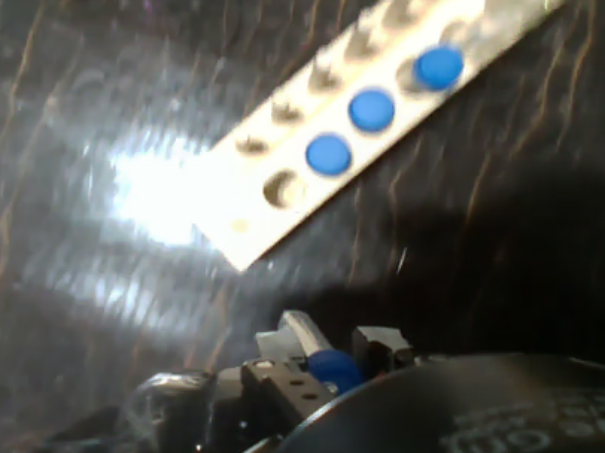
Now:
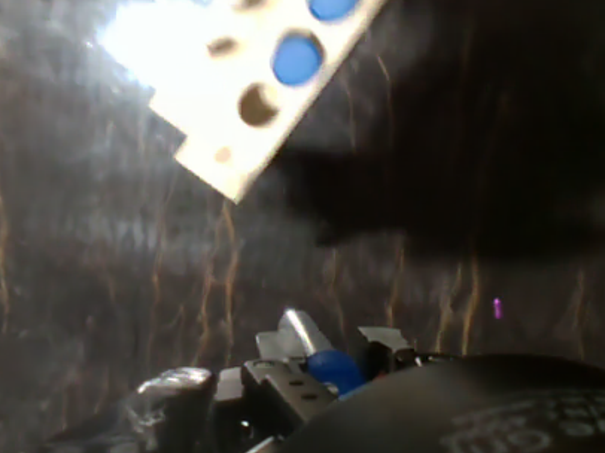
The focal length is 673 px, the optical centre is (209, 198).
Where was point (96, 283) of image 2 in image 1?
[75, 343]
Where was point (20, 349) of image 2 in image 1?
out of view
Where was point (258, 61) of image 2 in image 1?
[291, 153]
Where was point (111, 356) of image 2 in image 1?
[69, 423]
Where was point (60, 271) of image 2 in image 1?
[44, 324]
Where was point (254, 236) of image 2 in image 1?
[239, 329]
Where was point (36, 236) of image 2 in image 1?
[32, 283]
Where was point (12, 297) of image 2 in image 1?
out of view
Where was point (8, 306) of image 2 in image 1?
out of view
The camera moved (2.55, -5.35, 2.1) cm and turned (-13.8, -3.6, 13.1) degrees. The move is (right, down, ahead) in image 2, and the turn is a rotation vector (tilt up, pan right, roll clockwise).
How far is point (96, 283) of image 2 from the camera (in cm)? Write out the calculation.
Match in image 1: (75, 343)
Lens distortion: small
Corrected for the turn = (75, 343) rotated by (13.8, 3.6, -13.1) degrees = (138, 200)
Disparity in y = 200 - 283 = -83 px
Pixels from centre = 200 - 198 = 2 px
Depth = (focal length × move down - pixels from centre × move ahead) / disparity = (673 × (-5.35) - 2 × 2.1) / (-83) = (-3600.55 - 4.2) / (-83) = -3604.75 / (-83) = 43.4 cm
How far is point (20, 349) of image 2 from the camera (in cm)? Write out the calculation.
Match in image 1: out of view, so can't triangulate
Depth by eye ≈ 44.4 cm
